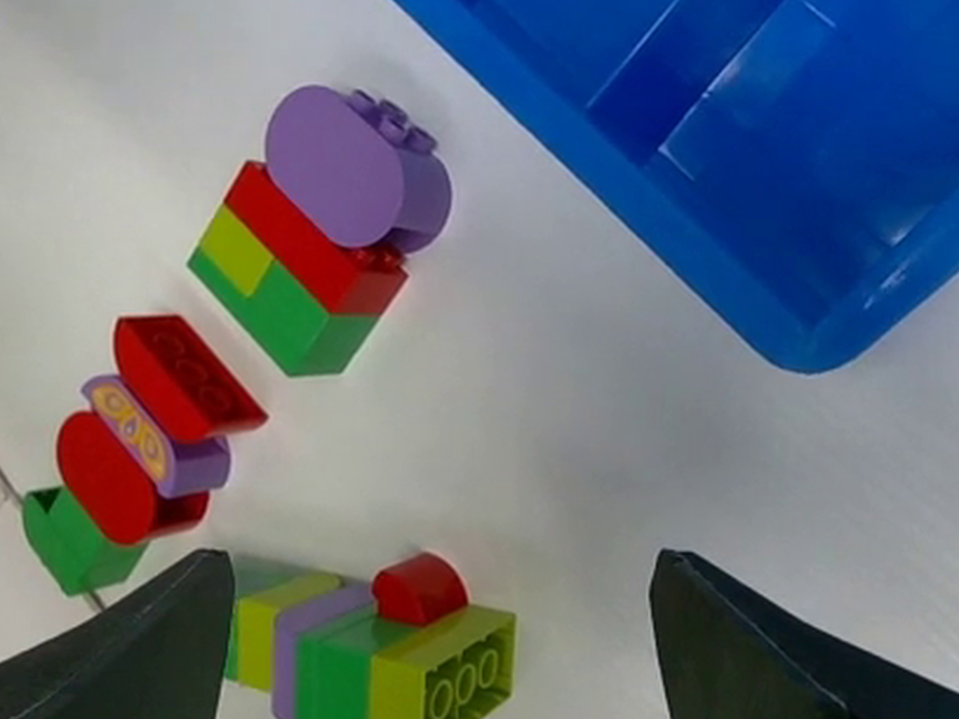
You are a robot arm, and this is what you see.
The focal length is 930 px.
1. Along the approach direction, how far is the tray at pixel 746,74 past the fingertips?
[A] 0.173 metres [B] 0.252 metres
A
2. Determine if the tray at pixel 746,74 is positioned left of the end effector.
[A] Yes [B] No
B
